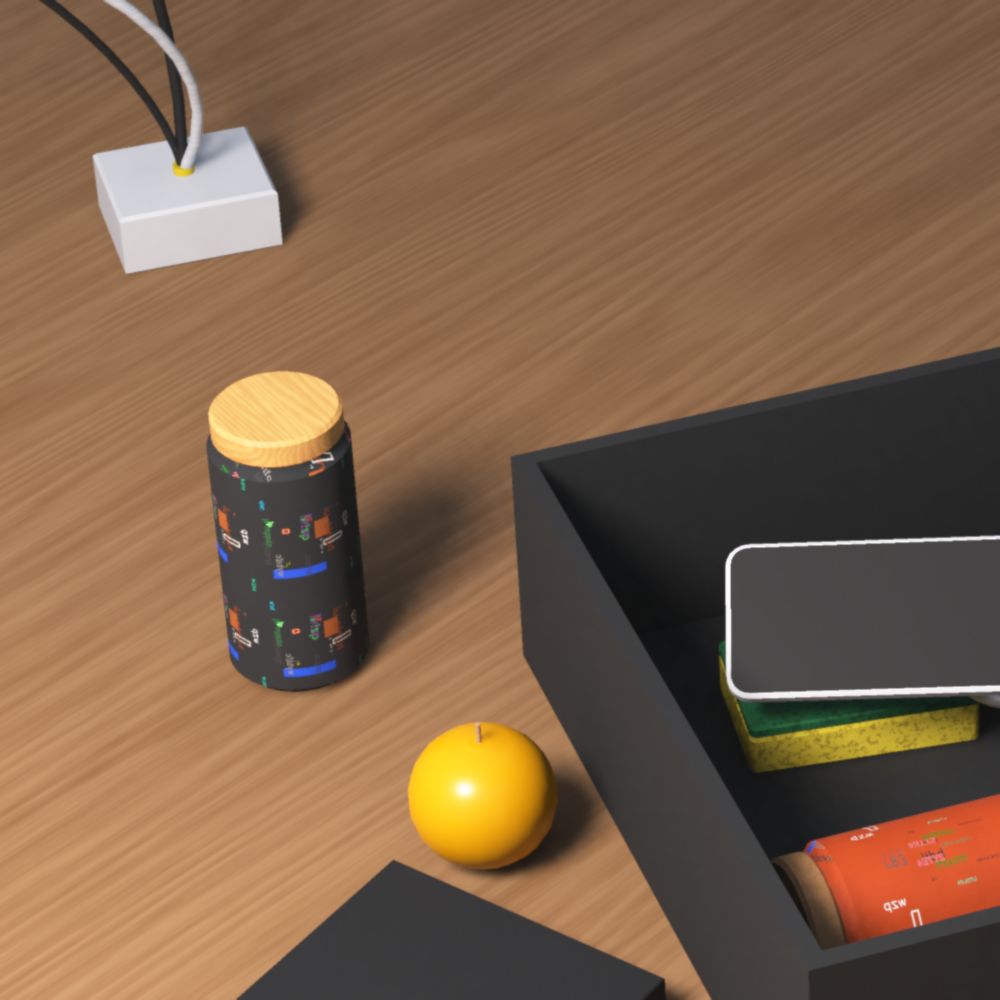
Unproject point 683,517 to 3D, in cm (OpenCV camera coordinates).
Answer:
(9.0, 0.9, 213.8)

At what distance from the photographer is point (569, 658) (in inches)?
81.53

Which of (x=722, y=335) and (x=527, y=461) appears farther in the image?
(x=722, y=335)

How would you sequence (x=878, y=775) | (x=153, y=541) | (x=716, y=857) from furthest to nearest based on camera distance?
(x=153, y=541), (x=878, y=775), (x=716, y=857)

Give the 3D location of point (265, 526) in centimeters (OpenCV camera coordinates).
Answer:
(-11.2, 1.3, 208.8)

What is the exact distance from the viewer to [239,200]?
8.108ft

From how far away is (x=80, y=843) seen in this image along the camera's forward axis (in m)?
2.064

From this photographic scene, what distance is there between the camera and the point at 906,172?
252.7cm

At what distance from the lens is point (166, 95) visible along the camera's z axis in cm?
264.7

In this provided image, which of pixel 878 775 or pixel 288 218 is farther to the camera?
pixel 288 218

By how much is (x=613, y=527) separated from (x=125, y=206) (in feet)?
1.539

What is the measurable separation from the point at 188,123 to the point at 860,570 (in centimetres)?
71.7

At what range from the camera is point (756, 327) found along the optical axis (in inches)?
94.49

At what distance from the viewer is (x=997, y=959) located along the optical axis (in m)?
1.812

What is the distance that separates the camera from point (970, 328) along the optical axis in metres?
2.388

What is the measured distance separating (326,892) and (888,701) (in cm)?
28.2

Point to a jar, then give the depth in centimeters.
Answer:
(287,531), 208.9 centimeters

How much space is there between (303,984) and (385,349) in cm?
55.2
